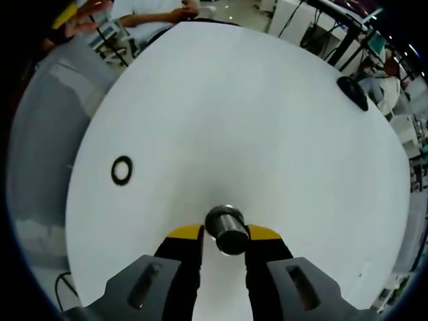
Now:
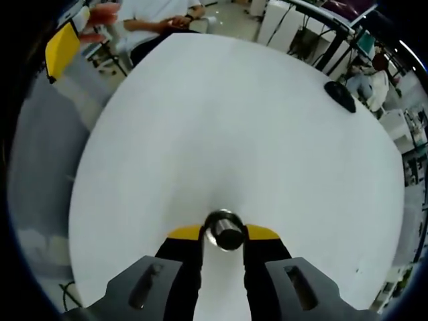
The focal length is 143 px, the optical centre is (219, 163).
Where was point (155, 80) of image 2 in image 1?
[159, 69]
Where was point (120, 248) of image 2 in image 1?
[117, 242]
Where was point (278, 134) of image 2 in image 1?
[288, 128]
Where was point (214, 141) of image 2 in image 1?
[219, 133]
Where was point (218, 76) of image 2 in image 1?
[226, 65]
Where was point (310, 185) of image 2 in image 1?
[319, 186]
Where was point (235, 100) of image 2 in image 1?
[244, 90]
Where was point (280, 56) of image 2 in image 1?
[292, 49]
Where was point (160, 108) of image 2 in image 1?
[163, 97]
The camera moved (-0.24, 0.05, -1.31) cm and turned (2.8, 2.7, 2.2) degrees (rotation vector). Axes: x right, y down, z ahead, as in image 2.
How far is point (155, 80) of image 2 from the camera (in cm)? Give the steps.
In image 1: (159, 69)
Lens distortion: too large to triangulate
Depth by eye ≈ 19.2 cm
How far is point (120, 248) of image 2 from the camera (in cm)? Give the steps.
In image 1: (117, 242)
Lens distortion: too large to triangulate
Depth by eye ≈ 12.3 cm
